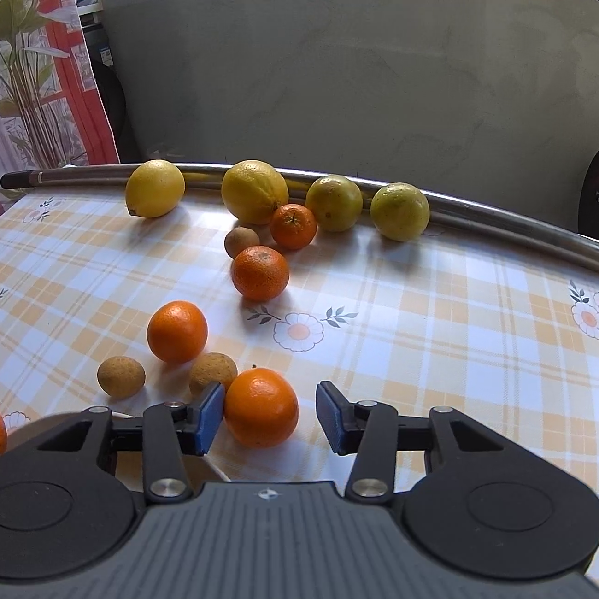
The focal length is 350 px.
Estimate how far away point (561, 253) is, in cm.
22.5
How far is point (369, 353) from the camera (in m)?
0.197
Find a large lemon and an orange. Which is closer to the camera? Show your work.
Large lemon: pixel (253, 190), depth ≈ 25.9 cm
Orange: pixel (261, 404), depth ≈ 12.9 cm
Comparison: 12.9 < 25.9
Answer: orange
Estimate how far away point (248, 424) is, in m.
0.129
